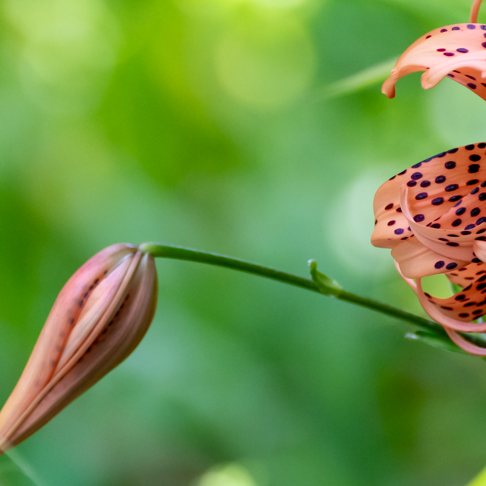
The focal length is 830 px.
Input: Range to the orange petal with freckles located at (452, 48) in inches?
Output: 7.9 inches
Input: From the camera, how far is the unopened flower bud located at (80, 340) in inches?
Output: 9.2 inches
Input: For the log: distance between the unopened flower bud located at (80, 340) and the thin arching stem located at (287, 279) in inches?
Output: 2.4 inches
Input: what's the real distance the orange petal with freckles located at (452, 48) to the surface at (461, 206)
Use inches.
Output: 1.6 inches
Input: Estimate the true distance between the surface at (85, 316) and the surface at (473, 55). Use inches.
Output: 5.1 inches
Input: which of the surface at (447, 49) and the thin arching stem located at (287, 279) does the camera see from farther away
Output: The thin arching stem located at (287, 279)
Input: the depth at the surface at (473, 55) in inches?
Output: 7.7 inches
